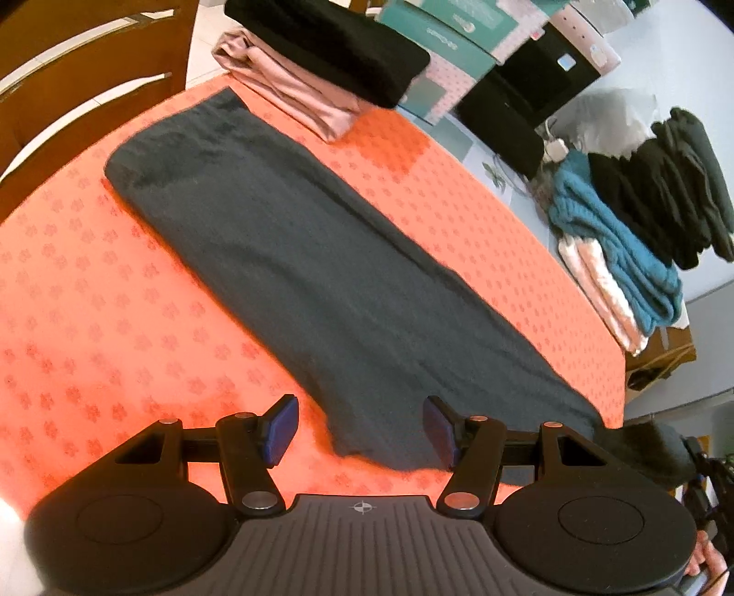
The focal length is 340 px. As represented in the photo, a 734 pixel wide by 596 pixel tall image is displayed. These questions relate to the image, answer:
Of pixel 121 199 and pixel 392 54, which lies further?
pixel 392 54

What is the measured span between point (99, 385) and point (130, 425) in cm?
3.1

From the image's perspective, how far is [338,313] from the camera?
248mm

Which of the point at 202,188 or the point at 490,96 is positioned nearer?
the point at 202,188

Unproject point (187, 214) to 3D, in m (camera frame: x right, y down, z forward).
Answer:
(-0.126, -0.074, 0.217)

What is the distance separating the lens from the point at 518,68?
64.0cm

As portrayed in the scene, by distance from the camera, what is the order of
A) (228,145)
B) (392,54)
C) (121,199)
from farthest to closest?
(392,54) > (228,145) > (121,199)

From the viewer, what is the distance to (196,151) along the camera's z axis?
22.5 centimetres

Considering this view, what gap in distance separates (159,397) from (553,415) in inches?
15.03

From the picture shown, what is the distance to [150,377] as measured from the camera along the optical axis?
18.0cm

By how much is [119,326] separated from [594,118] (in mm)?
1046

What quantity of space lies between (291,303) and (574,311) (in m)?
0.448

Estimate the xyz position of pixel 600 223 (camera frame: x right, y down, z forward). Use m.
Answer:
(0.384, -0.153, 0.445)

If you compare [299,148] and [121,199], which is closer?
[121,199]

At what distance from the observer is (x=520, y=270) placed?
42.0cm

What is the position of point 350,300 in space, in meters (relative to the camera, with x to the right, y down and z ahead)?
(-0.010, -0.013, 0.261)

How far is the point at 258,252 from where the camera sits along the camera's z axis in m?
0.234

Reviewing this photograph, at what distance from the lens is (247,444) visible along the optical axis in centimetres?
8.3

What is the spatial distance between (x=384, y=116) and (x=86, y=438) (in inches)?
18.21

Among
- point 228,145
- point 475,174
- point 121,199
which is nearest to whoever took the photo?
point 121,199

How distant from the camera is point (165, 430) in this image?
8.2 centimetres

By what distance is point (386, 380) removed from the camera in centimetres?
25.0

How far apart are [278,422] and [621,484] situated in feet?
0.328
